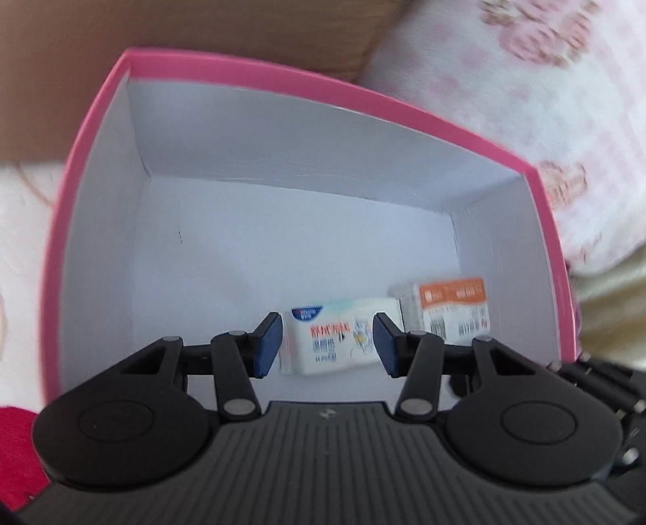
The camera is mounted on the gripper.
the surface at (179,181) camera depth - 189 millimeters
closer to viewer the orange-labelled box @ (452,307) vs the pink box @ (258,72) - the pink box
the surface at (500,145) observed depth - 188 millimeters
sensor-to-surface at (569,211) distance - 256 millimeters
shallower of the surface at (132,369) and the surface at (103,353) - the surface at (132,369)
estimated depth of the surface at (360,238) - 235 millimeters
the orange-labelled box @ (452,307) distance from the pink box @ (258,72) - 200 millimeters
